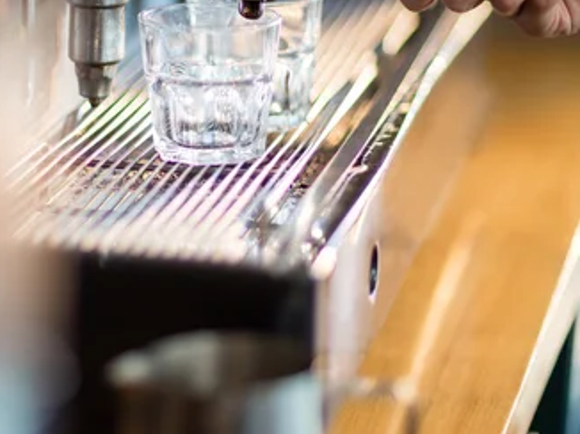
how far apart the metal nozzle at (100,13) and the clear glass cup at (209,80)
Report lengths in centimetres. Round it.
7 cm.
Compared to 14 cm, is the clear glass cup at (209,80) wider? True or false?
False.
